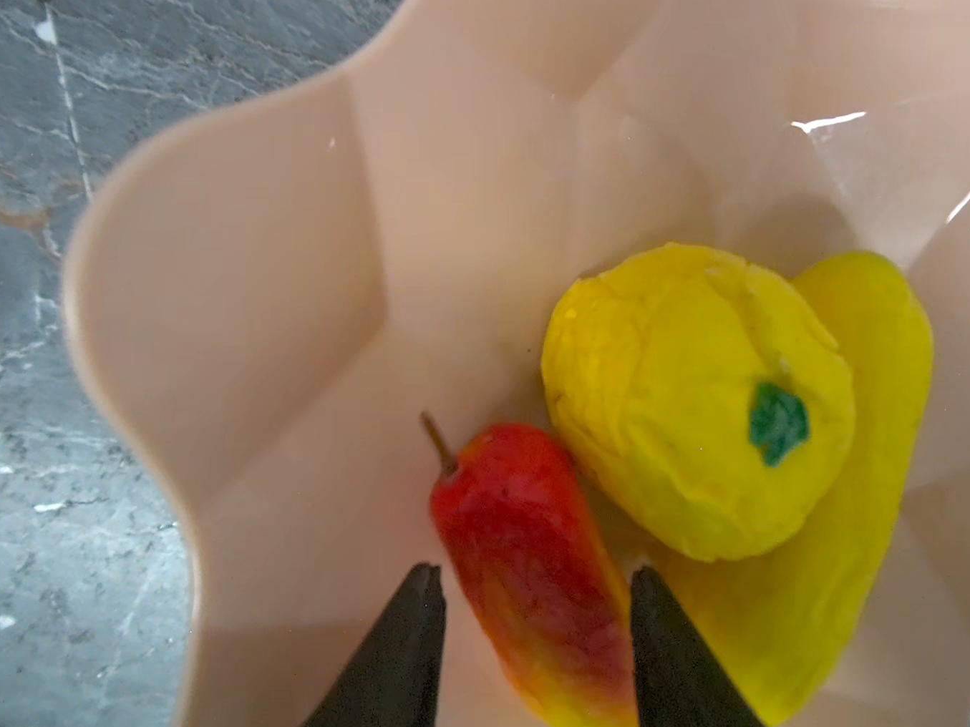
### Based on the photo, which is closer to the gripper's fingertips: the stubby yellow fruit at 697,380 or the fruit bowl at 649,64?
stubby yellow fruit

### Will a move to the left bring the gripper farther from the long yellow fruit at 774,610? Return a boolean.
True

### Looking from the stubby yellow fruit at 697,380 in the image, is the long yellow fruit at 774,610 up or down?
down

